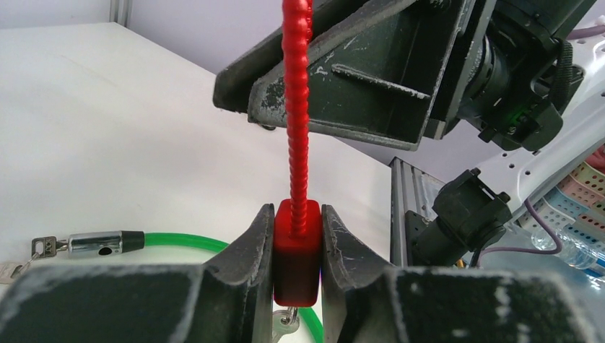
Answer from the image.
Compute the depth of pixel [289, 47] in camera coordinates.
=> The camera is 6.6 cm from pixel [289, 47].
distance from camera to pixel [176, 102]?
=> Pixel [176, 102] sits about 54.3 cm away.
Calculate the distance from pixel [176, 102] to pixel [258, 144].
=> roughly 16.0 cm
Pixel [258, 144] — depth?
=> The depth is 54.7 cm.
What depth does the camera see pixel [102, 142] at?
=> Pixel [102, 142] sits about 39.6 cm away.
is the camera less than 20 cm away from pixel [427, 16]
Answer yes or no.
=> yes
